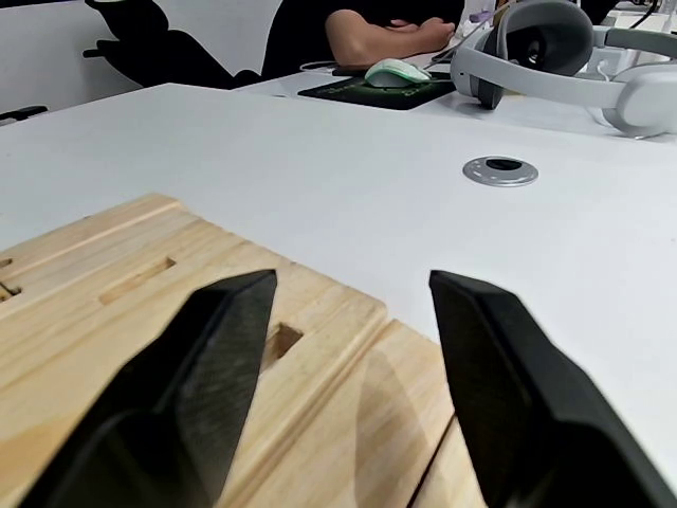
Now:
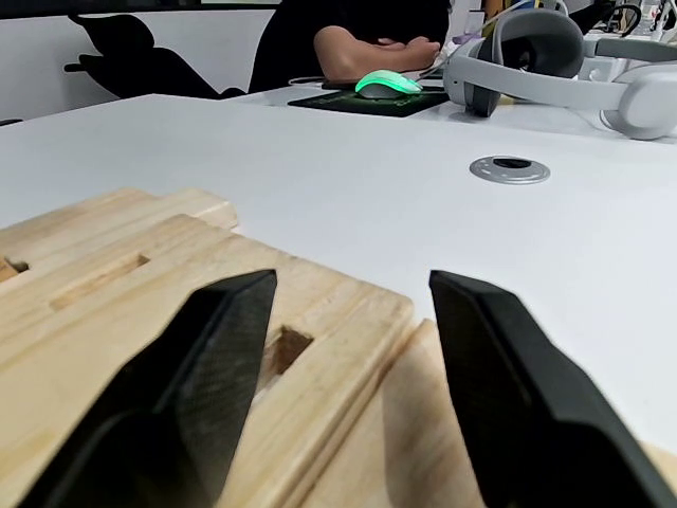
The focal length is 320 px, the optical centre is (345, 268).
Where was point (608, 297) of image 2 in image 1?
[563, 300]
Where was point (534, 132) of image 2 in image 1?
[534, 129]
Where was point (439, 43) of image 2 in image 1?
[454, 24]
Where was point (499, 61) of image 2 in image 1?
[503, 56]
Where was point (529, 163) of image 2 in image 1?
[520, 164]
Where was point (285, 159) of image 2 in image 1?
[292, 157]
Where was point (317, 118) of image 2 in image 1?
[326, 109]
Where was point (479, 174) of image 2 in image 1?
[471, 175]
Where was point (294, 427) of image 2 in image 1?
[284, 399]
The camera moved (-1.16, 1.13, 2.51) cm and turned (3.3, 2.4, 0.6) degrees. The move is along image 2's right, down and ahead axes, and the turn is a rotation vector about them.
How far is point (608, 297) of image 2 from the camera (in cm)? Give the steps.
Same point in image 1: (563, 300)
Lens distortion: small
Without the rotation = (563, 300) rotated by (-3.3, -2.4, -0.6) degrees = (546, 315)
Disparity in x = 546 − 608 = -62 px
Pixels from centre = 546 − 345 = 201 px
Depth = (focal length × move right − pixels from centre × move ahead) / disparity = (320 × (-1.16) − 201 × 2.51) / (-62) = (-371.2 − 504.51) / (-62) = -875.71 / (-62) = 14.1 cm
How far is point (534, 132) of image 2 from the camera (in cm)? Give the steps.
Same point in image 1: (534, 129)
Lens distortion: small
Without the rotation = (534, 129) rotated by (-3.3, -2.4, -0.6) degrees = (511, 151)
Disparity in x = 511 − 534 = -23 px
Pixels from centre = 511 − 345 = 166 px
Depth = (focal length × move right − pixels from centre × move ahead) / disparity = (320 × (-1.16) − 166 × 2.51) / (-23) = (-371.2 − 416.66) / (-23) = -787.86 / (-23) = 34.3 cm
